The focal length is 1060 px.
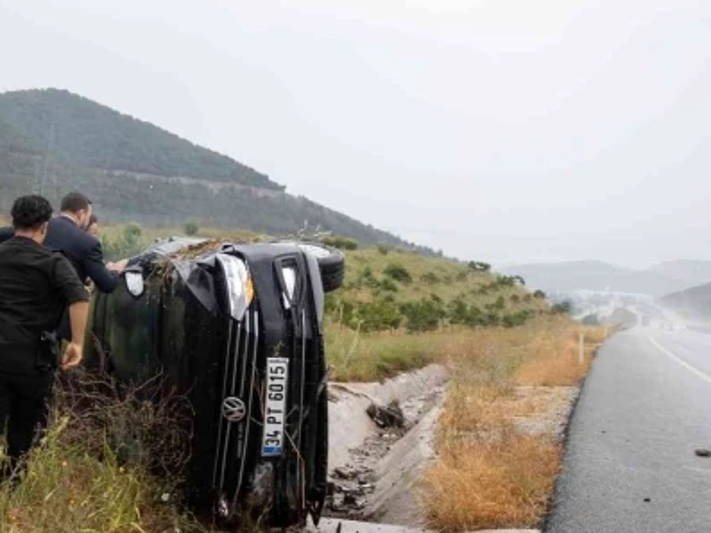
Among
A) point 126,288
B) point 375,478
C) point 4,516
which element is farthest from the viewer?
point 375,478

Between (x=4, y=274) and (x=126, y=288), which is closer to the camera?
(x=4, y=274)

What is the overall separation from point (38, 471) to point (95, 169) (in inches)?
1988

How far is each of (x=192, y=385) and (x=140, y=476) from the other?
68 cm

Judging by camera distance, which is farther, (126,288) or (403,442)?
(403,442)

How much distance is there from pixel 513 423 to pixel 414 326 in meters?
21.4

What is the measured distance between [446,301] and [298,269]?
46.6 metres

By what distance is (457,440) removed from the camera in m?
9.18

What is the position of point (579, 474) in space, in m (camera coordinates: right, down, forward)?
(1.82, 1.71, 8.77)

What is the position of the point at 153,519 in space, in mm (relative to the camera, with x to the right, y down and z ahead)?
(-1183, 1486, 6067)

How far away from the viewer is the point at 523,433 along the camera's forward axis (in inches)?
413

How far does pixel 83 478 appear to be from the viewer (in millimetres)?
6007

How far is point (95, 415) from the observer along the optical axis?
659 cm

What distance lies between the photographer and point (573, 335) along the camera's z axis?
44.3 meters

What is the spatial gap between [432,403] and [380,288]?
102ft

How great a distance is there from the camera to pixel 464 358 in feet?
65.8

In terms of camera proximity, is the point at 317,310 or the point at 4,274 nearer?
the point at 4,274

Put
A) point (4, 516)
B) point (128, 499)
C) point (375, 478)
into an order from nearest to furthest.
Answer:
point (4, 516) < point (128, 499) < point (375, 478)

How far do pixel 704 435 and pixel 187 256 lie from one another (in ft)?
25.0

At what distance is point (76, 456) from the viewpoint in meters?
6.32

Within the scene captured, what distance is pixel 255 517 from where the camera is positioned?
6225mm

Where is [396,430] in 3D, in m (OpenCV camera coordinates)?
(0.51, 2.07, 13.37)

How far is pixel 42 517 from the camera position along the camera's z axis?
5152 millimetres
